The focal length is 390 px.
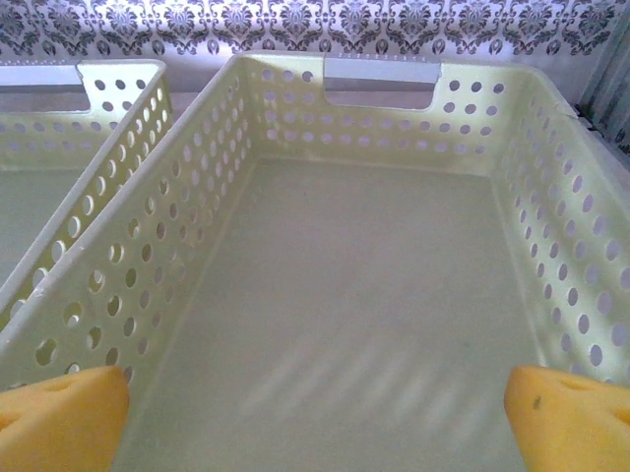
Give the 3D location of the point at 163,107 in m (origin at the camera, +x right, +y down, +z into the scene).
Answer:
(-0.103, -0.090, 0.262)

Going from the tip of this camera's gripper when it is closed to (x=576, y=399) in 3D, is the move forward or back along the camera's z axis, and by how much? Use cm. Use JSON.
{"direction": "back", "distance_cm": 2.1}

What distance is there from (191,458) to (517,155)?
0.840 feet

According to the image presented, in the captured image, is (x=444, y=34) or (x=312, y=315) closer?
(x=312, y=315)

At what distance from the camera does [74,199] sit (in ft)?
0.519

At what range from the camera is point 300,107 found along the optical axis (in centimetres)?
28.8

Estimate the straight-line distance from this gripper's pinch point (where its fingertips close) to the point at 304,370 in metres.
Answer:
0.102

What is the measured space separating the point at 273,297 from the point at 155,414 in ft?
0.270

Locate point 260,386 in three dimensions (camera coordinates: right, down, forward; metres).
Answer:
(-0.026, 0.070, 0.185)

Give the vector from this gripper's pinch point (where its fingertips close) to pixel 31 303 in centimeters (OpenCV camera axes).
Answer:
(-9.0, -1.5, 2.8)

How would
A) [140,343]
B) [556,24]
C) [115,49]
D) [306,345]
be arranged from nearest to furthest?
[140,343]
[306,345]
[556,24]
[115,49]

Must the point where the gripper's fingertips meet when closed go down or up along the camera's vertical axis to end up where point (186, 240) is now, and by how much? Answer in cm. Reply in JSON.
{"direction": "up", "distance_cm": 3.5}

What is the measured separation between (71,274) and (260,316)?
0.102 meters

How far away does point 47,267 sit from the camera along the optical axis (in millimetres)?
137

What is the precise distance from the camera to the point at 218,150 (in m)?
0.236

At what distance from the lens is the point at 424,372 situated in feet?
0.620

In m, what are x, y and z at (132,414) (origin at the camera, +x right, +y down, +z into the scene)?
(-0.081, 0.077, 0.170)

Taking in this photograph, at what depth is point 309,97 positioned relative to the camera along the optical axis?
0.926 ft

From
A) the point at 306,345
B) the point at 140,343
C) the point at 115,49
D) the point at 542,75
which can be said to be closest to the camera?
the point at 140,343

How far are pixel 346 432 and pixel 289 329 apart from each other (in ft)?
0.193

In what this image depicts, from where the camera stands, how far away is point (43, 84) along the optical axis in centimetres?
27.3

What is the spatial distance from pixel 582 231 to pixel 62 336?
0.714 feet

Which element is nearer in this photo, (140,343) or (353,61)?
(140,343)

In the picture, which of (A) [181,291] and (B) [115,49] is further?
(B) [115,49]

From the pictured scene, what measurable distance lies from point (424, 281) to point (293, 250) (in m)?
0.083

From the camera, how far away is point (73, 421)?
0.074 m

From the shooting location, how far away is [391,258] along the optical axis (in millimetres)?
242
